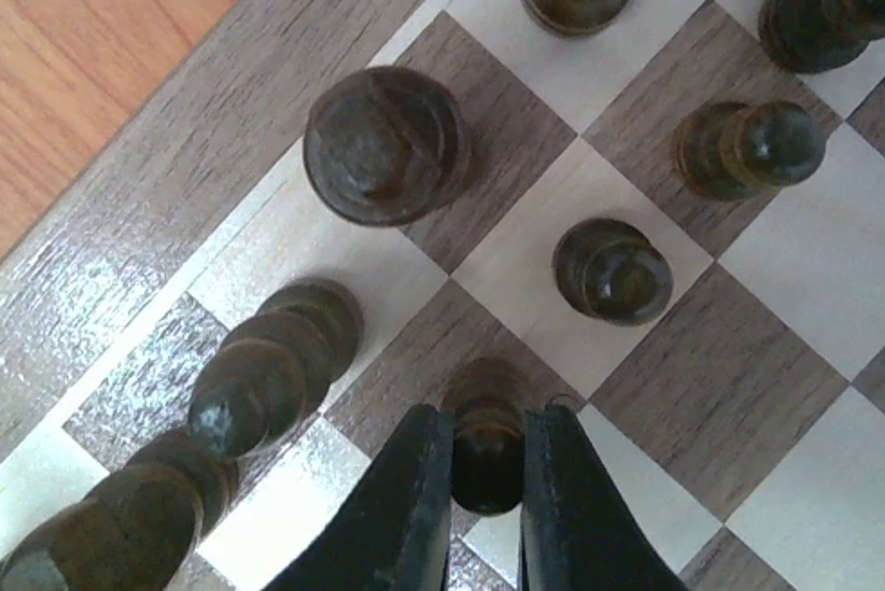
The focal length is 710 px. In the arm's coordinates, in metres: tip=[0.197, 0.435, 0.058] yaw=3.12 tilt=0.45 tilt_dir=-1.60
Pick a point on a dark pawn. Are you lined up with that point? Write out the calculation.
Dark pawn: pixel (822, 17)
Going straight down, the gripper lands at: (492, 446)
Gap right in the image ≈ 0.046 m
Gap up in the image ≈ 0.059 m
Image right, in the arm's axes = (cos(yaw), sin(yaw)) = (cos(3.12), sin(3.12)) = (-1.000, 0.022)
Image up, in the arm's axes = (-sin(yaw), cos(yaw)) = (-0.022, -1.000)
Move = gap right * image right + gap up * image up = 0.046 * (-1.000, 0.022) + 0.059 * (-0.022, -1.000) = (-0.047, -0.058) m
Goal = tip + move = (0.197, 0.435) + (-0.047, -0.058) = (0.150, 0.377) m
Distance to move = sqrt((-0.047)^2 + (-0.058)^2) = 0.075 m
Lined up (within 0.02 m)? 0.075 >= 0.02, so no
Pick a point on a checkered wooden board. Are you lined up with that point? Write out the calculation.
Checkered wooden board: pixel (828, 436)
Going straight down, the gripper lands at: (492, 446)
Gap right in the image ≈ 0.054 m
Gap up in the image ≈ -0.005 m
Image right, in the arm's axes = (cos(yaw), sin(yaw)) = (cos(3.12), sin(3.12)) = (-1.000, 0.022)
Image up, in the arm's axes = (-sin(yaw), cos(yaw)) = (-0.022, -1.000)
Move = gap right * image right + gap up * image up = 0.054 * (-1.000, 0.022) + (-0.005) * (-0.022, -1.000) = (-0.054, 0.006) m
Goal = tip + move = (0.197, 0.435) + (-0.054, 0.006) = (0.143, 0.441) m
Distance to move = sqrt((-0.054)^2 + 0.006^2) = 0.054 m
Lined up (within 0.02 m)? 0.054 >= 0.02, so no
